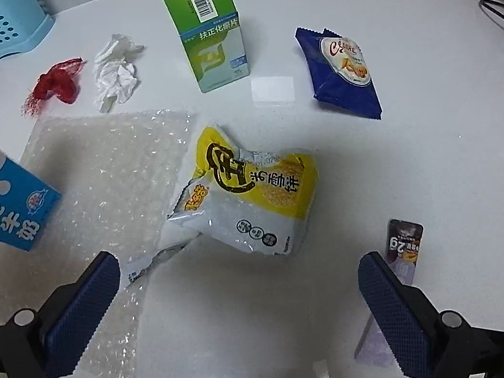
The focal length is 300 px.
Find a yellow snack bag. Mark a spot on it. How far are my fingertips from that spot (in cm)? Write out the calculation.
Where the fingertips would meet: pixel (244, 256), depth: about 12.9 cm
Yellow snack bag: pixel (251, 194), depth: about 20.6 cm
Forward = object depth - fingertip depth = 20.6 - 12.9 = 7.7 cm
Right of the fingertips: about 0.5 cm
Down from the fingertips: about -2.3 cm
Total distance = sqrt(forward^2 + right^2 + down^2) = sqrt(7.7^2 + 0.5^2 + (-2.3)^2) = 8.1 cm
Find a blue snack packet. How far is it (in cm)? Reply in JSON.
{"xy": [340, 71], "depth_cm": 20.8}
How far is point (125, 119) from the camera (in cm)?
26.5
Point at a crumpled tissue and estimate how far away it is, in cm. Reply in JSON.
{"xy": [115, 71], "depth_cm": 27.4}
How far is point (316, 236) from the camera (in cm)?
19.9
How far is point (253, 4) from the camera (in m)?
0.318
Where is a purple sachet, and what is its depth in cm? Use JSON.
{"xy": [402, 246], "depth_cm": 18.1}
